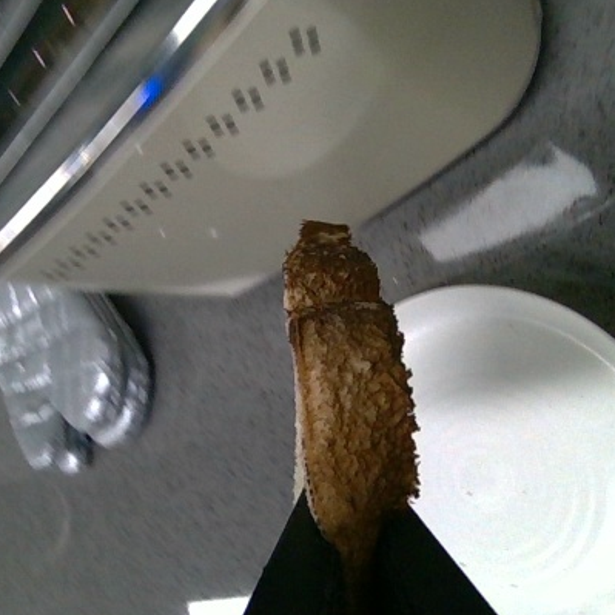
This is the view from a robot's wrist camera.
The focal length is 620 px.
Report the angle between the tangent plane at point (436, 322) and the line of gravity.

Around 59°.

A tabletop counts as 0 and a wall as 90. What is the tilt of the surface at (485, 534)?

Around 3°.

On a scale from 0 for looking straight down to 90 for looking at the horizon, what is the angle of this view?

Around 39°.

